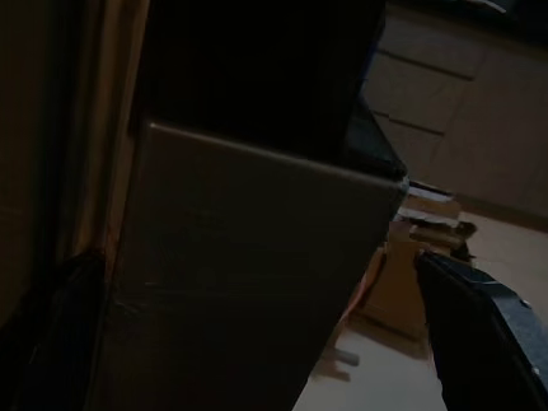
Operator: what is distance between the surface at column 116, row 345 and the surface at column 493, row 332
Tell me briefly.
Robot: approx 3.0 in
Operator: How far away does the surface at column 533, row 393 sit from the point where this was shot? Tell me briefly.
Robot: It's roughly 2.8 in from the lens.
Operator: How far is the surface at column 143, row 334 from where the picture was taken? Tell me briefly.
Robot: About 4.3 in.
Operator: Can you tell how far the surface at column 436, row 299 is from the camera? Tell me briefly.
Robot: It's roughly 4.0 in from the lens.
Operator: Of the two, the surface at column 445, row 247 and the surface at column 493, row 332, which one is farther back? Tell me briefly.
Robot: It's the surface at column 445, row 247.
